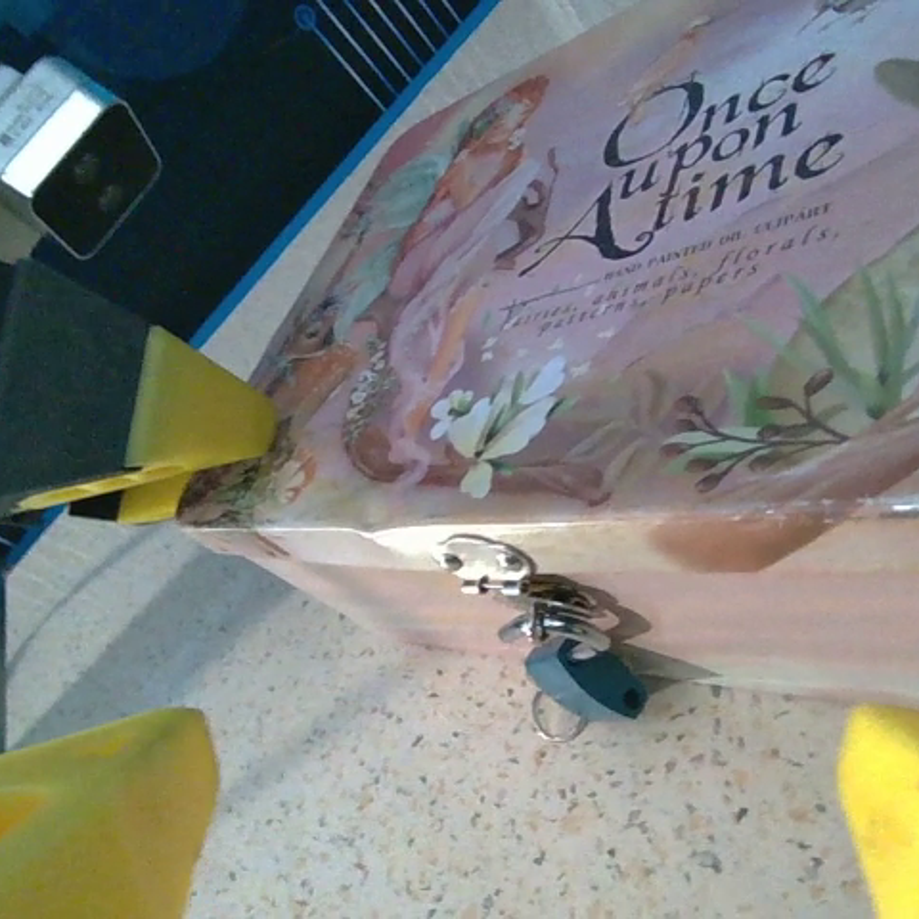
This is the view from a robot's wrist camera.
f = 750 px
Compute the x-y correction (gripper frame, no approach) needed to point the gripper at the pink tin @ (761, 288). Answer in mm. right by 39; up by 44
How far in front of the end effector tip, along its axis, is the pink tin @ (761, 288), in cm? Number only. 5.6
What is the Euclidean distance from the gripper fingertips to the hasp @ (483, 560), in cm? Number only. 5.3
